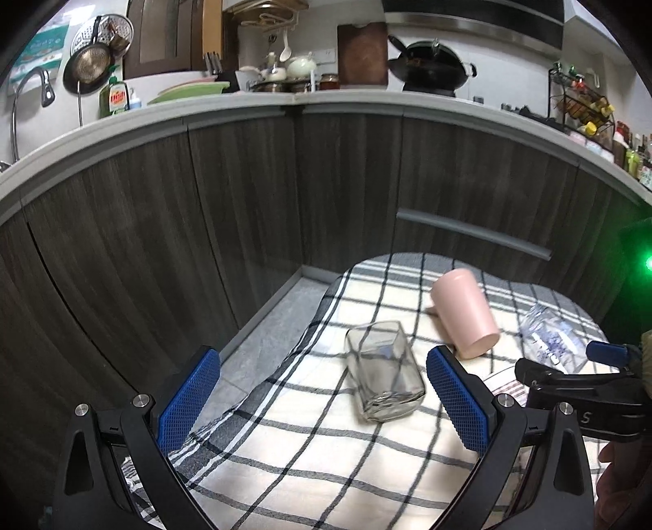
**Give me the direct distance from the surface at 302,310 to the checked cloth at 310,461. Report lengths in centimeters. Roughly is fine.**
87 cm

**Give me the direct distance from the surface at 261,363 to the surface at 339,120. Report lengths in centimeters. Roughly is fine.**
87 cm

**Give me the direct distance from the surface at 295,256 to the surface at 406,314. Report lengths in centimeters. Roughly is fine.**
77 cm

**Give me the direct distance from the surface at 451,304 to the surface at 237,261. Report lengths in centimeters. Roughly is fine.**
63 cm

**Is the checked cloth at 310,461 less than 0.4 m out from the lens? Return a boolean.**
True

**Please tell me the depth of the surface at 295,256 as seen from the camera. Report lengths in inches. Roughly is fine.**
42 in

